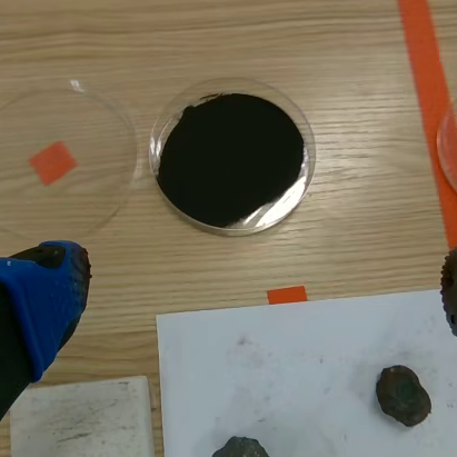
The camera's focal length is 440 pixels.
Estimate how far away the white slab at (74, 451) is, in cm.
19.4
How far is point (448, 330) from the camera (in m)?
0.226
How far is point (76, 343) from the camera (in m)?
0.216
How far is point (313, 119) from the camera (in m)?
0.252
